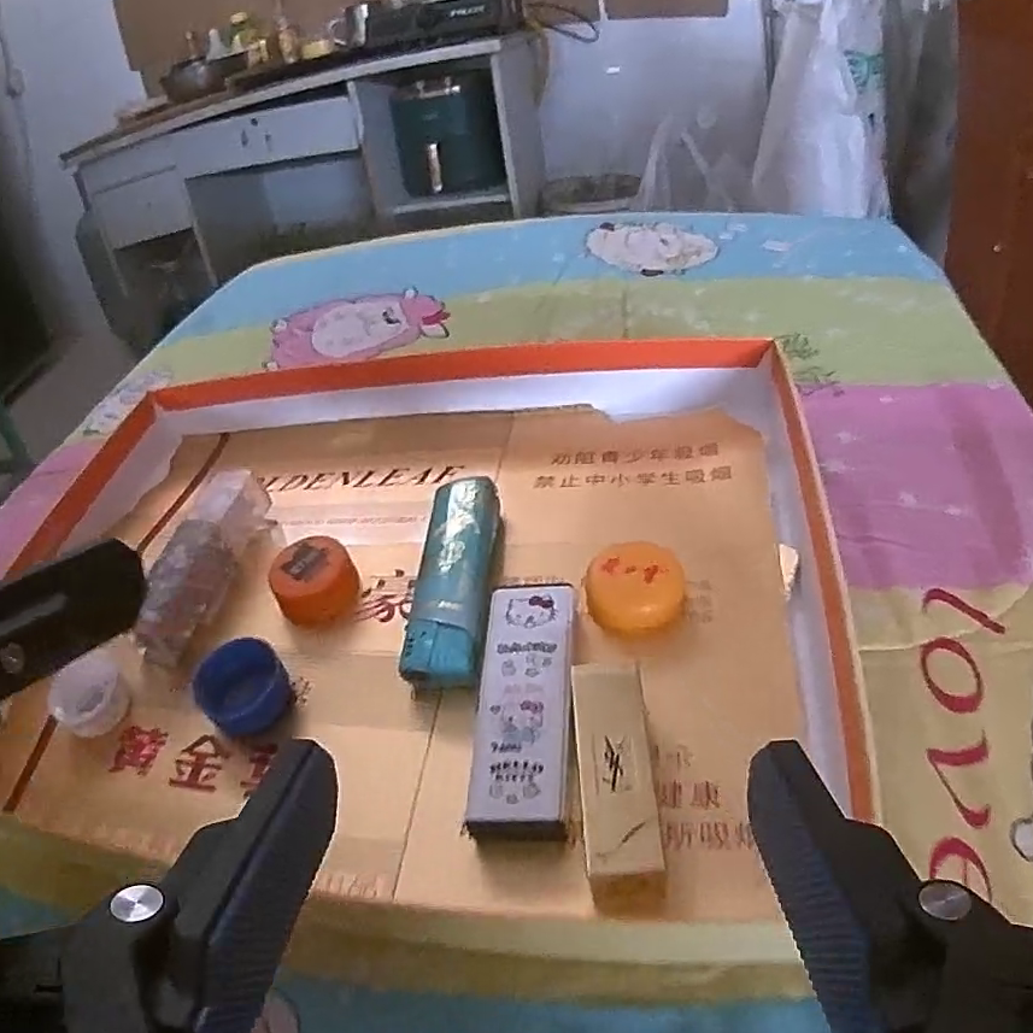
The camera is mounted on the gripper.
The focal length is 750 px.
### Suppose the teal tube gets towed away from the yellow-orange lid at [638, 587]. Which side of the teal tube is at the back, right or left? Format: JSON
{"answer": "right"}

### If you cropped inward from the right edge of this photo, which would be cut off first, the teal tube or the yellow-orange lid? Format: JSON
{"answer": "the yellow-orange lid"}

